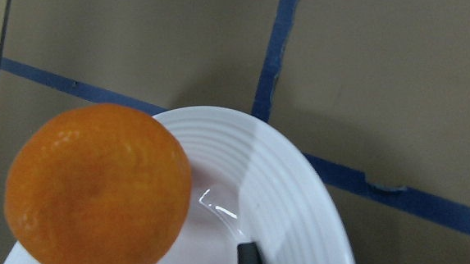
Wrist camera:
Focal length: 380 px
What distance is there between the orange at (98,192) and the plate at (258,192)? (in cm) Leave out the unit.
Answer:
6
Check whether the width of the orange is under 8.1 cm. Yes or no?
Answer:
Yes.
